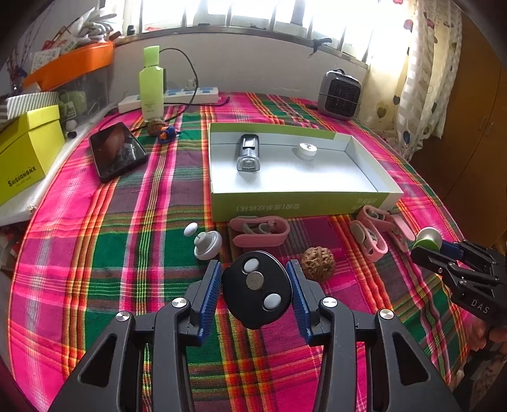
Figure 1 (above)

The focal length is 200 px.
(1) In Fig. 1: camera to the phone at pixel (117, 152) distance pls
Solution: 0.218 m
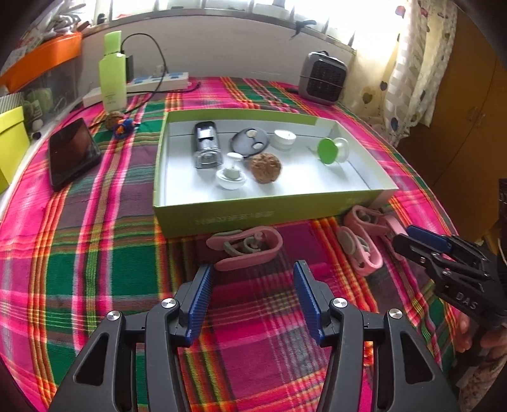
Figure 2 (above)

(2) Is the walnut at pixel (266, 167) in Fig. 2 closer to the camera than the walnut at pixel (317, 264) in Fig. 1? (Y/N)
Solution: N
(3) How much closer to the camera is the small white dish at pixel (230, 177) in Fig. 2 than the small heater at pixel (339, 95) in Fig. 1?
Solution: 0.243 m
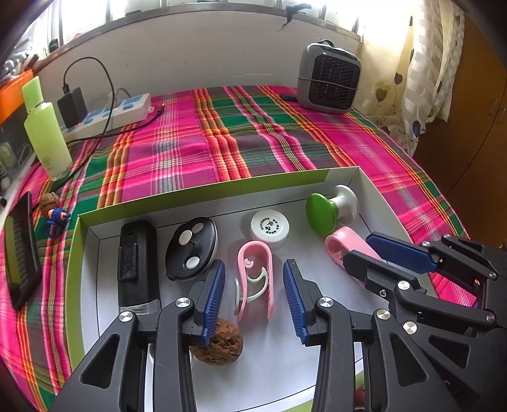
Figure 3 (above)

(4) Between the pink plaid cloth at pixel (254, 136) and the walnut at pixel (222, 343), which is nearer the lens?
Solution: The walnut
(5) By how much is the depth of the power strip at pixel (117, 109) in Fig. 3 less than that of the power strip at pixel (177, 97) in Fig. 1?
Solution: 0.133 m
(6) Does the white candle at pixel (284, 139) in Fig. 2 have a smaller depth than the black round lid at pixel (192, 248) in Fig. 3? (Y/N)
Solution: N
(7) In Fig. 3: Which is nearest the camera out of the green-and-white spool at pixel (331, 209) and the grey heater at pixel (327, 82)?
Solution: The green-and-white spool
